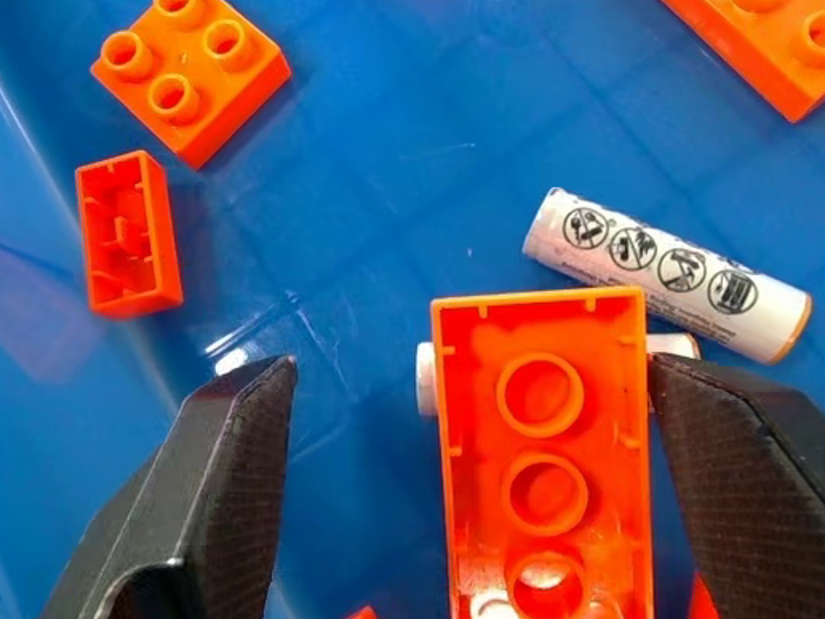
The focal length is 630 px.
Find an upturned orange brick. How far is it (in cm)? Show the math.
Position in the image: (549, 475)
Endpoints: (443, 497), (649, 489)
Span in the image = √((649 - 443)² + (497 - 489)²) = 206 px
Actual span ≈ 3.1 cm
Distance = focal length × actual span / span in the image = 630 × 3.1 / 206 = 9.5 cm
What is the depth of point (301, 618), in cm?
11.7
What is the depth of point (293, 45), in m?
0.147
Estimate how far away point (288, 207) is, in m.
0.139
